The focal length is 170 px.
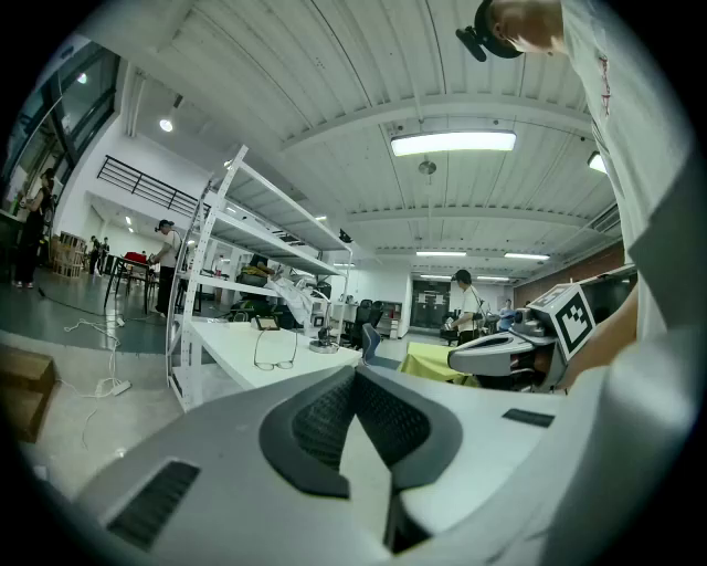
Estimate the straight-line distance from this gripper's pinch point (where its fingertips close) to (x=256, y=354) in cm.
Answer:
63.1

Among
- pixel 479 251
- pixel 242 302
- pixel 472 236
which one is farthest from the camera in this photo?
pixel 479 251

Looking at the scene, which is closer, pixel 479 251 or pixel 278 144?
pixel 278 144

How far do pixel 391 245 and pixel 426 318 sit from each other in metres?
2.449

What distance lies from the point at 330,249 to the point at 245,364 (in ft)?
7.428

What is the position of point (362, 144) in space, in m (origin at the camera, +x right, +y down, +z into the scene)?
(0.140, -1.658, 1.687)

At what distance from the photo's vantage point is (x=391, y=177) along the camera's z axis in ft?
7.191

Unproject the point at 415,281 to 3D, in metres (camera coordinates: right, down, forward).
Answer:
(2.026, 0.018, 5.026)

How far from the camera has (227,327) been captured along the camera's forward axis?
0.795 metres

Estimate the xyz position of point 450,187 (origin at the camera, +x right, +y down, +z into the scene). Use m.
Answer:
(1.502, -1.422, 2.122)

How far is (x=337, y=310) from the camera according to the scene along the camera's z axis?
15.708 feet

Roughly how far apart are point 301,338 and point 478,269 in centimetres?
573.8

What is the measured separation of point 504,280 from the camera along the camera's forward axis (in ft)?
14.384

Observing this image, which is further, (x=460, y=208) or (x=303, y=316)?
(x=460, y=208)

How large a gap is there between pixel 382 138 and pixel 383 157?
29.5 centimetres

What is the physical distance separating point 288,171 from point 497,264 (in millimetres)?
5873

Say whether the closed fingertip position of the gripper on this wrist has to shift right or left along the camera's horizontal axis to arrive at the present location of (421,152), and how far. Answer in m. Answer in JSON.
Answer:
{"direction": "right", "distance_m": 0.675}

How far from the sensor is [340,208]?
3.122 m

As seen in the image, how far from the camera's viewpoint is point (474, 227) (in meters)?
2.997

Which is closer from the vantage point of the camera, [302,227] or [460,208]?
[302,227]

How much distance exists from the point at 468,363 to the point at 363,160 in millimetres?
2474

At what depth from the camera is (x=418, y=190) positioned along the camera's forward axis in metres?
2.377

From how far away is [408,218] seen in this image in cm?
287.1

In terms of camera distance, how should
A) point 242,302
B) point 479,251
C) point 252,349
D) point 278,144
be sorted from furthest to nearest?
point 479,251
point 278,144
point 242,302
point 252,349

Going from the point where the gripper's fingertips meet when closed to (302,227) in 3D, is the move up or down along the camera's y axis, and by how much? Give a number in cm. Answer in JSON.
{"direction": "up", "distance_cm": 69.4}

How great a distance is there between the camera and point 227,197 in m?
1.299

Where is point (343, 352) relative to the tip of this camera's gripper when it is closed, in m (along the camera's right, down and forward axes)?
(-0.051, 0.312, 0.701)
